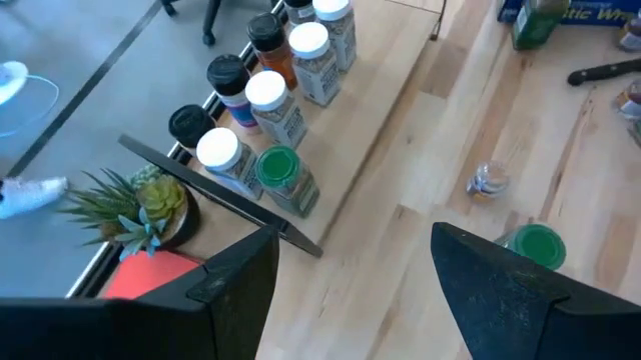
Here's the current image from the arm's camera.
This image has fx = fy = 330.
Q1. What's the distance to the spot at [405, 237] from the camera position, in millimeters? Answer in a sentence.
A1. In camera coordinates, the spot at [405, 237] has a depth of 419 millimeters.

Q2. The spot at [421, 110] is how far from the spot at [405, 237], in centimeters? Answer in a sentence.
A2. Measured point to point, the spot at [405, 237] and the spot at [421, 110] are 19.4 centimeters apart.

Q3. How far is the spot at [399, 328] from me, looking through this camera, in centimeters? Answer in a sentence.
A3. Along the camera's viewing axis, the spot at [399, 328] is 38.2 centimeters out.

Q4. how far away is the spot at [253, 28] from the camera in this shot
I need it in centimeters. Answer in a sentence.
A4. The spot at [253, 28] has a depth from the camera of 38.4 centimeters.

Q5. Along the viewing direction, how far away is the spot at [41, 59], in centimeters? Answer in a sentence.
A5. Seen from the camera, the spot at [41, 59] lies at a depth of 183.5 centimeters.

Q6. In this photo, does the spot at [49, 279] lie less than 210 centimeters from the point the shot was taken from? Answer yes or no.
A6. Yes

